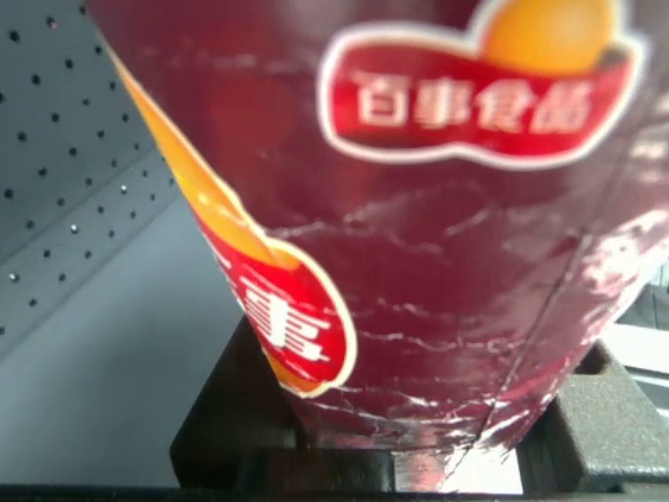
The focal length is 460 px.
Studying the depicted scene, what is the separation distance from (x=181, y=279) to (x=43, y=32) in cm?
17.6

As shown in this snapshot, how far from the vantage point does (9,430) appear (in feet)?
0.894

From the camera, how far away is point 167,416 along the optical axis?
0.902ft

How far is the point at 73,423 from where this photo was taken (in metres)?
0.276

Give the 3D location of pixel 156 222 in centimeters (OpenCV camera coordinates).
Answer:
(-14.9, -2.4, 39.6)

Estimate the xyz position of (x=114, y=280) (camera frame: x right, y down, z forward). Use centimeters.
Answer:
(-16.4, 2.3, 35.3)

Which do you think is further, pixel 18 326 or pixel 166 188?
pixel 166 188

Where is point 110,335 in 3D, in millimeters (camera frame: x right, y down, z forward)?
(-151, 58, 320)

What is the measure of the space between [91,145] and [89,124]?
0.047ft

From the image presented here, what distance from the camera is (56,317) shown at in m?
0.328

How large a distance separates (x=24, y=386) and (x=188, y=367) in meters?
0.098

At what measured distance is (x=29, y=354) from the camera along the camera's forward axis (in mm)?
307

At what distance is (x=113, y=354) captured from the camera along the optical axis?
30.9 cm

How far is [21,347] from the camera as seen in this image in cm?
31.0

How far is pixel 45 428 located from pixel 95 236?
0.138m

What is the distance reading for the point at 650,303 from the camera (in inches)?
18.82

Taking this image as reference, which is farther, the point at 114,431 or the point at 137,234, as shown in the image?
the point at 137,234

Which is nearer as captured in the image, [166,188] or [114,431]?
[114,431]

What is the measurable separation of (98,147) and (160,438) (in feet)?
0.664

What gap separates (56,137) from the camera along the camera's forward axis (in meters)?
0.302

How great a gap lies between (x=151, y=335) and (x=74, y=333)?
0.169ft
